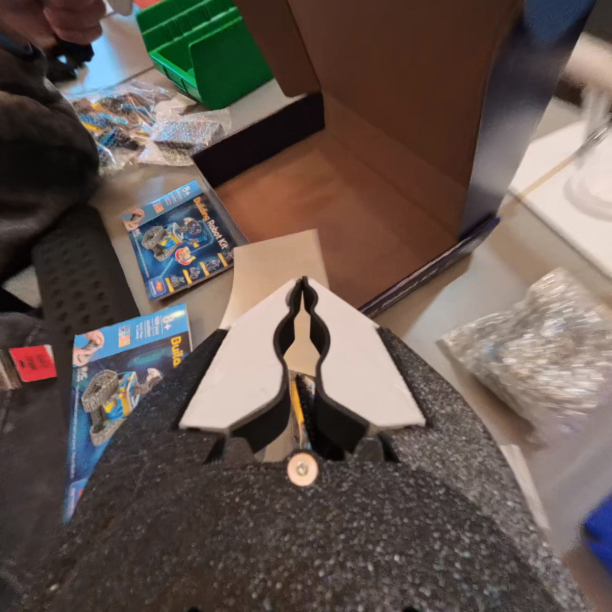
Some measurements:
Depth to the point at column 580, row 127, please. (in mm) 362 mm
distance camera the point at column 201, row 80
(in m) 0.435 m
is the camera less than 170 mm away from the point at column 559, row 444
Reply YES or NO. NO
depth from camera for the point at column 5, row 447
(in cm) 28.7 cm
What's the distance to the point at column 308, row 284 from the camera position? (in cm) 12.4 cm
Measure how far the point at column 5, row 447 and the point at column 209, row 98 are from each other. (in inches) 23.0 in
